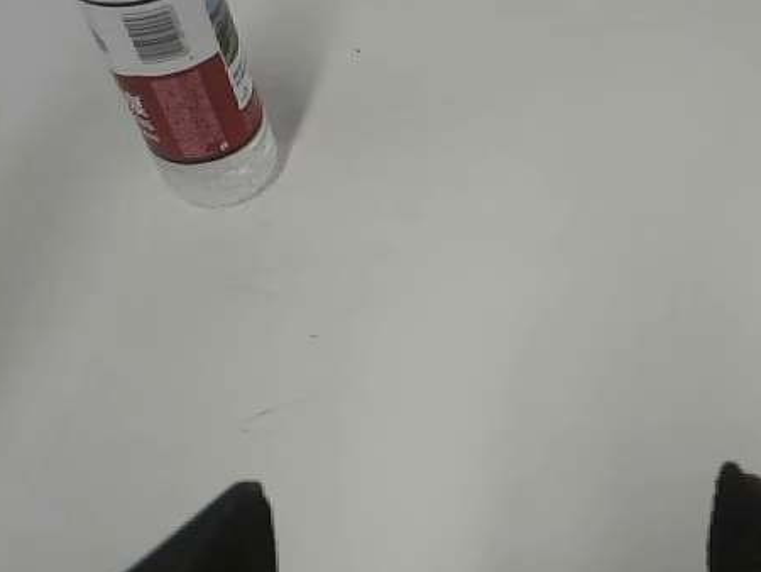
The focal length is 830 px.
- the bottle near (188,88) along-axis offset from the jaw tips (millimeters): 309
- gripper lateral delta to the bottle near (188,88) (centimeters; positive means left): 13
